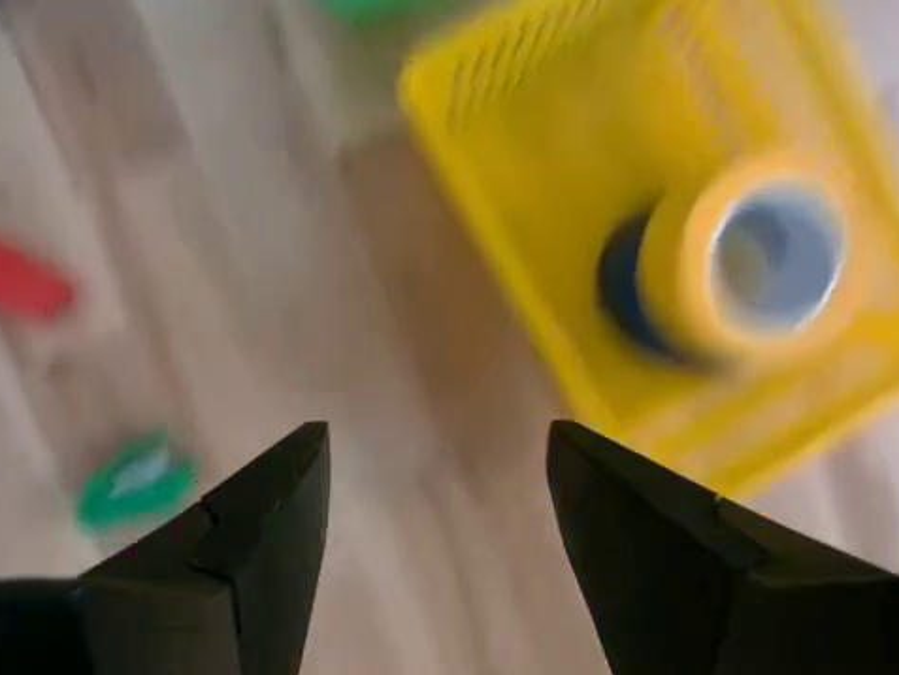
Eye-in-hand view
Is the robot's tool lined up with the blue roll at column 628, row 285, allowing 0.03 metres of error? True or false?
False
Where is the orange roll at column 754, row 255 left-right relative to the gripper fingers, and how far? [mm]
Right by 97 millimetres
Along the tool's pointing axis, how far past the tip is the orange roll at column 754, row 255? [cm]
8.2 centimetres
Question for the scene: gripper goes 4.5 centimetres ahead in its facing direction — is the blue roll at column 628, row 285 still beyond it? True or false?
True
